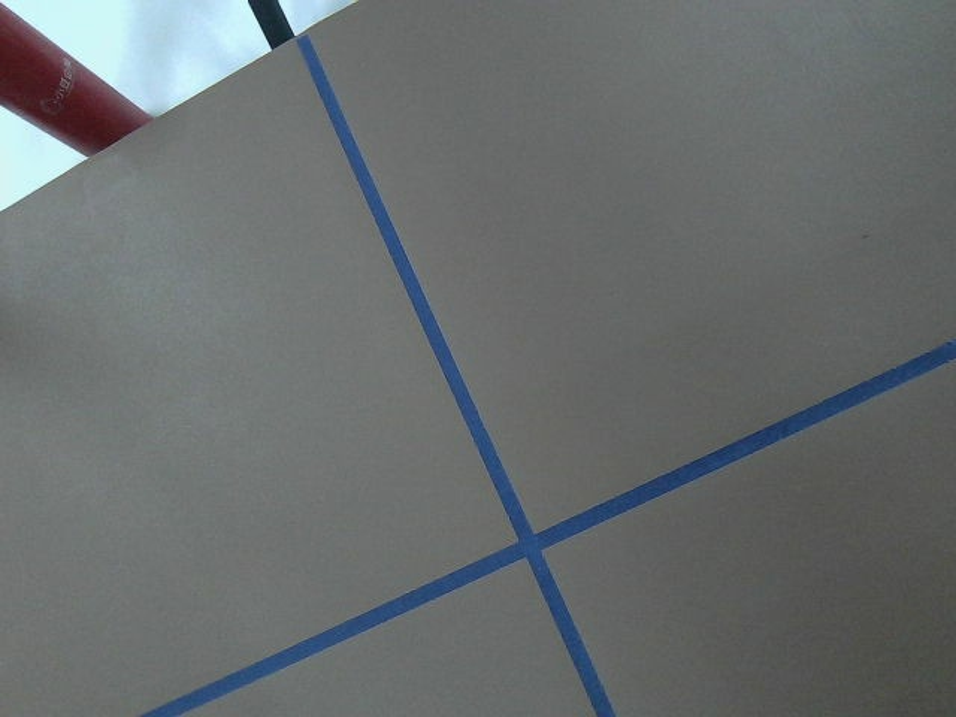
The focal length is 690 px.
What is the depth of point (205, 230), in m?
0.499
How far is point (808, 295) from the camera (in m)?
0.410
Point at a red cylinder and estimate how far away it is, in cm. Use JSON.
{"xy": [66, 97], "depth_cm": 54.2}
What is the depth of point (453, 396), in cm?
44.4
